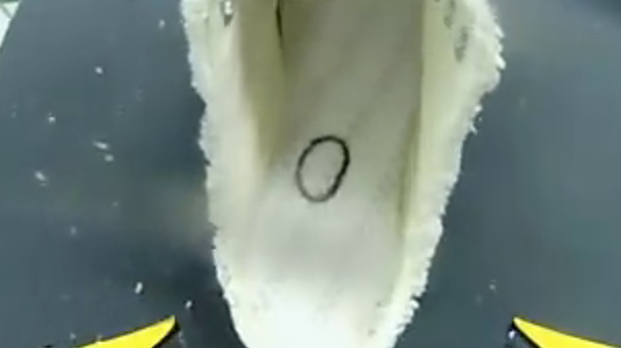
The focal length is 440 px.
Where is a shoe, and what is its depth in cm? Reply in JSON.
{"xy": [344, 40], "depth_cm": 21.7}
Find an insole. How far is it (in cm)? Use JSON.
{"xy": [321, 256], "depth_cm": 18.3}
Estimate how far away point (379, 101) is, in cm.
20.8
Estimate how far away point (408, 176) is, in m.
0.198
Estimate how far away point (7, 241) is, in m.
0.172
